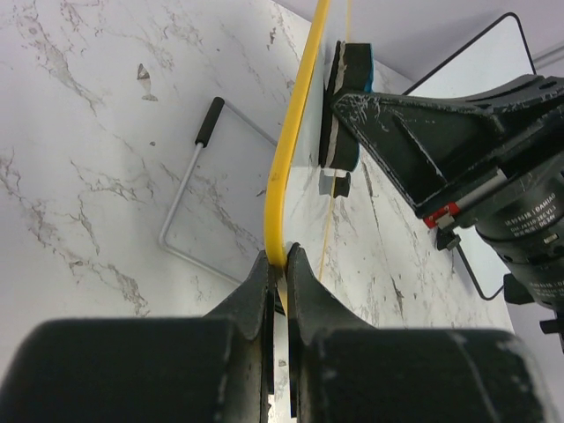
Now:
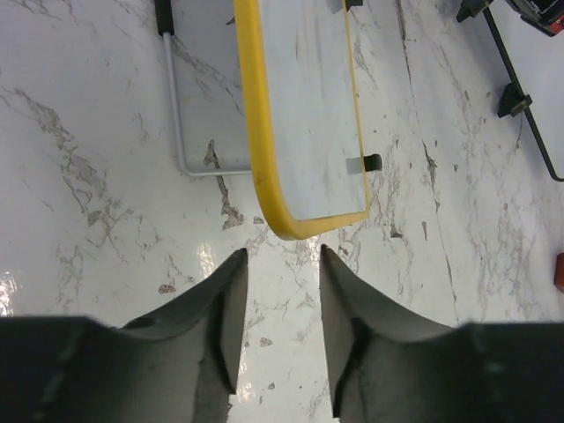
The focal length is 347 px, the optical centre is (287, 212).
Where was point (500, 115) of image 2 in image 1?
[439, 249]
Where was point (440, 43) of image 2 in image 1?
[394, 196]
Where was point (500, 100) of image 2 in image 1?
[437, 236]
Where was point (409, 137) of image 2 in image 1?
[381, 273]
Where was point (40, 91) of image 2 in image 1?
[126, 264]
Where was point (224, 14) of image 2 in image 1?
[255, 188]
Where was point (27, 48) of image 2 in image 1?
[120, 229]
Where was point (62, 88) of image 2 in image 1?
[141, 260]
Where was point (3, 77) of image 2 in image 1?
[100, 255]
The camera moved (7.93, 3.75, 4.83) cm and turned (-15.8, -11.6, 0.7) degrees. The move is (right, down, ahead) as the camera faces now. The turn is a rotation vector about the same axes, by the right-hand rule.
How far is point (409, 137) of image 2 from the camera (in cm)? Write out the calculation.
Same point in image 1: (381, 273)
Lens distortion: small
With the camera's turn undone = (381, 273) rotated by (15.8, 11.6, -0.7) degrees = (461, 176)
Disparity in x = 461 − 409 = 52 px
Pixels from centre = 461 − 287 = 174 px
Depth = (focal length × move right − pixels from centre × move ahead) ÷ disparity = (347 × 7.93 − 174 × 4.83) ÷ 52 = (2751.71 − 840.42) ÷ 52 = 1911.29 ÷ 52 = 36.8 cm
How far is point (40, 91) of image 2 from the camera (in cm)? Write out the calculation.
Same point in image 1: (126, 264)
Lens distortion: small
With the camera's turn undone = (126, 264) rotated by (15.8, 11.6, -0.7) degrees = (206, 169)
Disparity in x = 206 − 40 = 166 px
Pixels from centre = 206 − 287 = -81 px
Depth = (focal length × move right − pixels from centre × move ahead) ÷ disparity = (347 × 7.93 − (-81) × 4.83) ÷ 166 = (2751.71 − (-391.23)) ÷ 166 = 3142.94 ÷ 166 = 18.9 cm
